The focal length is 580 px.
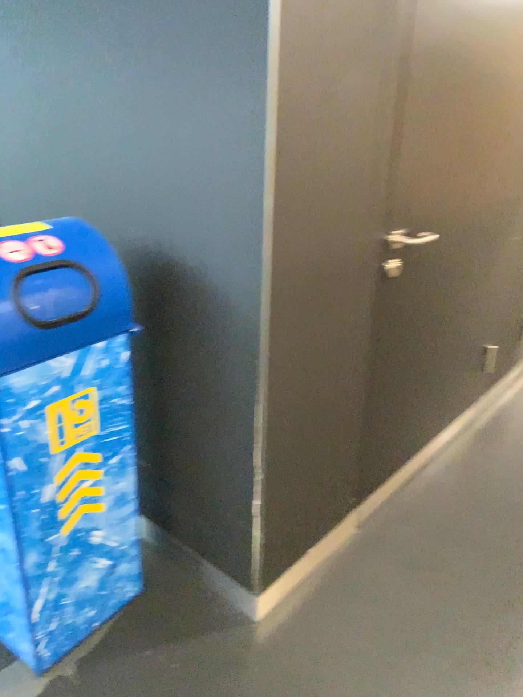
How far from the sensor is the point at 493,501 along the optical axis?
218cm

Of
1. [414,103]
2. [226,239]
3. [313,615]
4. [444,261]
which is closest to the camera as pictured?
[226,239]

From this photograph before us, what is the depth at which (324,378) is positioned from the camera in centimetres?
158

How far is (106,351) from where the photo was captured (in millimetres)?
1395

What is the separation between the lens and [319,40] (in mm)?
1193

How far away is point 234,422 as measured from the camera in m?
1.49

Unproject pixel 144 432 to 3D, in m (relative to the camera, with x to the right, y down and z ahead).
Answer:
(-0.36, 0.29, 1.79)

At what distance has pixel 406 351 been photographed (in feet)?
6.38

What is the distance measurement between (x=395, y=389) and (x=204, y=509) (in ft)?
2.47

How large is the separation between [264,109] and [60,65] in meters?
0.75

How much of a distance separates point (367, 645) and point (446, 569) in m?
0.42

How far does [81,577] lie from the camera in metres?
1.52

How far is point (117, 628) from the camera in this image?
1.62m

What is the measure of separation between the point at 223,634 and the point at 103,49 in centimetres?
158

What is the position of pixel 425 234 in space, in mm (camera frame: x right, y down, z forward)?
(516, -335, 1812)

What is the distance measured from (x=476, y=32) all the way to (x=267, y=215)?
105 centimetres

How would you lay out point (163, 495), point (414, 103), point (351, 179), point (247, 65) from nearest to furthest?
point (247, 65) → point (351, 179) → point (414, 103) → point (163, 495)

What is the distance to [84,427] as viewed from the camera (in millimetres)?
1384

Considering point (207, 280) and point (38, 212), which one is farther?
point (38, 212)

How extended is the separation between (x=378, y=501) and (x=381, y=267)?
93cm

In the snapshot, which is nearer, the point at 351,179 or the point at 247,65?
the point at 247,65

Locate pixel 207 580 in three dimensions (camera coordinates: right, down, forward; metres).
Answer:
(-0.16, 0.74, 1.78)

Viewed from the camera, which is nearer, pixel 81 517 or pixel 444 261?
pixel 81 517
